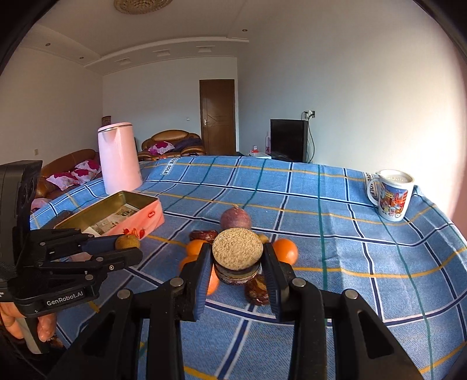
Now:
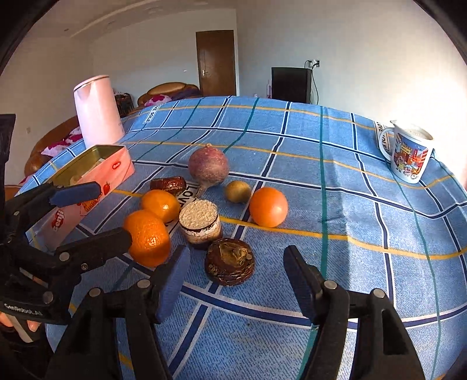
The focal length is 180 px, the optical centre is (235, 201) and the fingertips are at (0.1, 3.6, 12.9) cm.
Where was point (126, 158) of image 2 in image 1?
[159, 209]
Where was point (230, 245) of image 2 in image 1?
[262, 277]
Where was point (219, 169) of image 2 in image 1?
[246, 225]
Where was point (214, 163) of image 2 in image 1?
[242, 221]
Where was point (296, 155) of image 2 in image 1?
[299, 211]
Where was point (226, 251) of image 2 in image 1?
[260, 281]
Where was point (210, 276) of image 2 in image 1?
[249, 299]
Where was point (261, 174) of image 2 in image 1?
[274, 228]
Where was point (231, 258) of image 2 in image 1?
[264, 285]
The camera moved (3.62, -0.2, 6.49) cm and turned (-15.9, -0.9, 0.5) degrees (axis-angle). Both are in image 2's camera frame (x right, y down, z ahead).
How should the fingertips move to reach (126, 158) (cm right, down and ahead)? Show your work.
In image 1: (159, 209)
Lens distortion: too large to triangulate
Estimated depth ≈ 23.7 cm
Right of the camera ≈ -17.1 cm
Down from the camera ≈ -6.7 cm
Offset = (right, down, depth) - fingertips = (-17.1, -6.7, 23.7) - (0.1, 3.6, 12.9) = (-17.2, -10.3, 10.8) cm
Would closing now pinch that exact spot? no
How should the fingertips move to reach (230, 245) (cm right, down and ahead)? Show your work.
In image 1: (262, 277)
Lens distortion: too large to triangulate
Estimated depth ≈ 12.6 cm
Right of the camera = (x - centre x) × depth / focal length = (230 - 235) × 12.6 / 180 = -0.3 cm
Down from the camera = (y - centre y) × depth / focal length = (245 - 201) × 12.6 / 180 = 3.1 cm
Offset = (right, down, depth) - fingertips = (-0.3, 3.1, 12.6) - (0.1, 3.6, 12.9) = (-0.4, -0.5, -0.3) cm
Would closing now pinch that exact spot? yes
